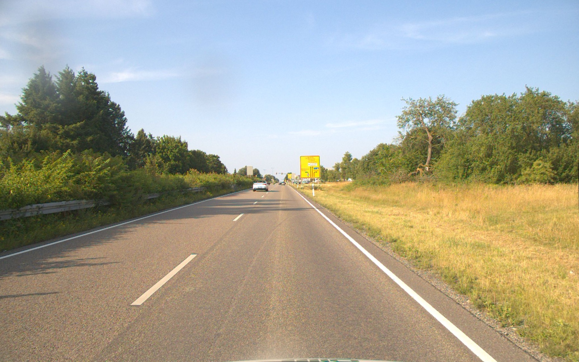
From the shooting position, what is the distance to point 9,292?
658 centimetres

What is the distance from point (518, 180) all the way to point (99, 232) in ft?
119

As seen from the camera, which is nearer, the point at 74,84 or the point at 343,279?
the point at 343,279

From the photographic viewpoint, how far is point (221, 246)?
1107 cm

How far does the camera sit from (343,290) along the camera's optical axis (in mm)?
6789

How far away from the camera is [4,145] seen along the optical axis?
163 feet

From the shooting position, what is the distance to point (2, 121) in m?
58.8

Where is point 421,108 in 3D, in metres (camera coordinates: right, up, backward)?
(15.68, 8.21, -59.94)

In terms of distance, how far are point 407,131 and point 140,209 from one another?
1825 inches

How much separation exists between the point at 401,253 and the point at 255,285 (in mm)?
4330

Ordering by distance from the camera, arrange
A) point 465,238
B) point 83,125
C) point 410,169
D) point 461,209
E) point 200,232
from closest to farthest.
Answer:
1. point 465,238
2. point 200,232
3. point 461,209
4. point 83,125
5. point 410,169

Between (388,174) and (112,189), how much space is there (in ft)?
155

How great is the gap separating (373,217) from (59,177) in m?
10.9

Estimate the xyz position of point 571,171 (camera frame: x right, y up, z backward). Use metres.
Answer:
(23.86, 0.51, -41.91)

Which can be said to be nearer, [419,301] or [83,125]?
[419,301]

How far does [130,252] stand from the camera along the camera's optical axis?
1014 cm

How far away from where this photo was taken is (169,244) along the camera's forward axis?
1137 centimetres

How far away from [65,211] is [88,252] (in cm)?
562

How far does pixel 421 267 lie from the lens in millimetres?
8987

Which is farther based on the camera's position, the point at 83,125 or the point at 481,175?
the point at 83,125

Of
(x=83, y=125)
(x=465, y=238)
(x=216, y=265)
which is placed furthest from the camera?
(x=83, y=125)

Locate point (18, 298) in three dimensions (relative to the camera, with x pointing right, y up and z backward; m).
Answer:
(-3.54, -1.48, -6.25)

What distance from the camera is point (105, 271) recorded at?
795 cm
